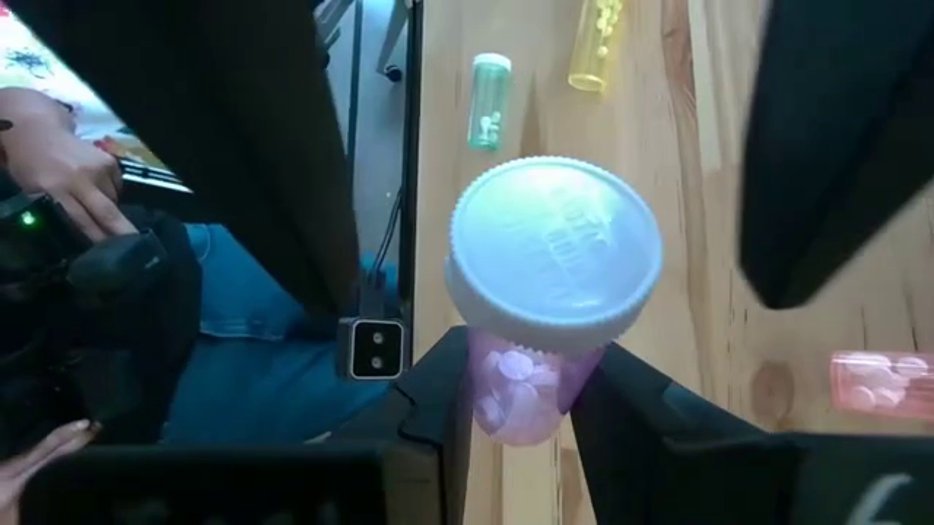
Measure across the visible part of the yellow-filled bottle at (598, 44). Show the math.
Physical size ≈ 2.6 cm
Edge pixels: (575, 39), (615, 48)
Size in pixels = √((615 - 575)² + (48 - 39)²) = 41 px
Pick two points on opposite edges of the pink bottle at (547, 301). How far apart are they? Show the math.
Physical size ≈ 2.4 cm
Edge pixels: (451, 233), (605, 343)
Size in pixels = √((605 - 451)² + (343 - 233)²) = 189 px
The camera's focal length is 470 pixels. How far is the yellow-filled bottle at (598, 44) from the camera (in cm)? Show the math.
Distance = focal length · physical size / size in pixels = 470 · 2.6 / 41 = 29.8 cm
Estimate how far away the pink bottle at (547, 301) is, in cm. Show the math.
Distance = focal length · physical size / size in pixels = 470 · 2.4 / 189 = 6.0 cm
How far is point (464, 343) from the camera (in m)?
0.093
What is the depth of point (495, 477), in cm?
30.0
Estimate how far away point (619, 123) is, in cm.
27.1
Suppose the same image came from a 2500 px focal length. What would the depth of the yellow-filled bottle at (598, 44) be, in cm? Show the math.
Distance = focal length · physical size / size in pixels = 2500 · 2.6 / 41 = 158.5 cm
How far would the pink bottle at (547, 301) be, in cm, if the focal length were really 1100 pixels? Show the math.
Distance = focal length · physical size / size in pixels = 1100 · 2.4 / 189 = 14.0 cm
